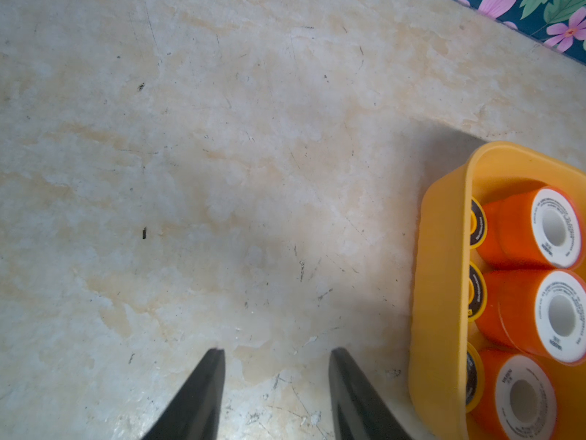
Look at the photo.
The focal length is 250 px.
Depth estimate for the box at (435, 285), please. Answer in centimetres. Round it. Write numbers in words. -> twenty-one centimetres
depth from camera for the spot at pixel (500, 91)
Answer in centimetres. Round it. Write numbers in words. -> thirty-three centimetres
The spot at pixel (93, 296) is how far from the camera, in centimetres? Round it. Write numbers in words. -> eighteen centimetres
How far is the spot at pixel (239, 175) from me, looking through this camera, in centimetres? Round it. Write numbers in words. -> twenty-three centimetres
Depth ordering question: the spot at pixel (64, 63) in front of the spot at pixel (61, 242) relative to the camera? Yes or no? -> no
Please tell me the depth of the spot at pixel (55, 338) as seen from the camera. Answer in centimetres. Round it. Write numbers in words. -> seventeen centimetres
